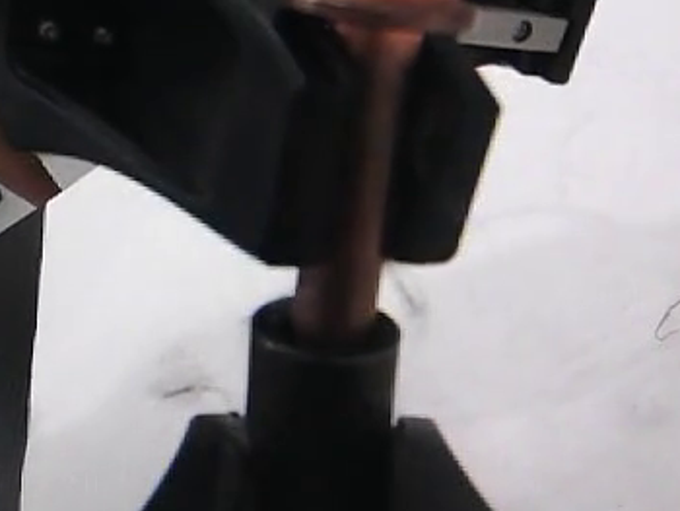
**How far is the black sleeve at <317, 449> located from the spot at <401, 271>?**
It comes to 29.3 centimeters.

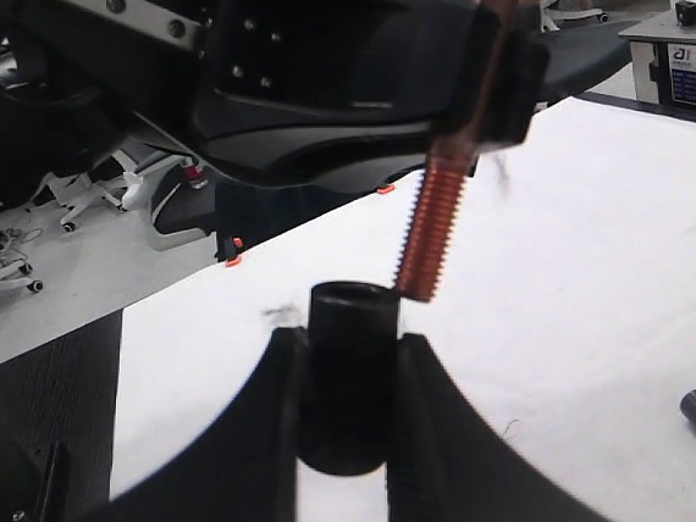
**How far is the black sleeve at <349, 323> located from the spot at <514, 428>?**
It comes to 28.1 centimeters.

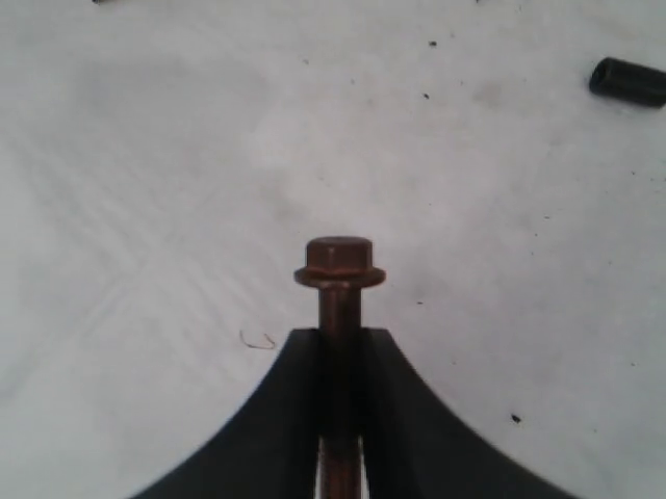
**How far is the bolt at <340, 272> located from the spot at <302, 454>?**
It comes to 4.0 centimeters.

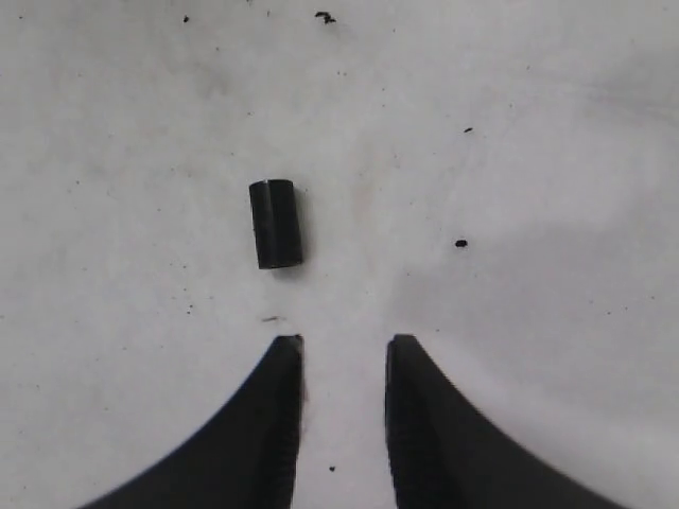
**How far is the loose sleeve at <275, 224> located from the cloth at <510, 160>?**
It comes to 9.6 centimeters.

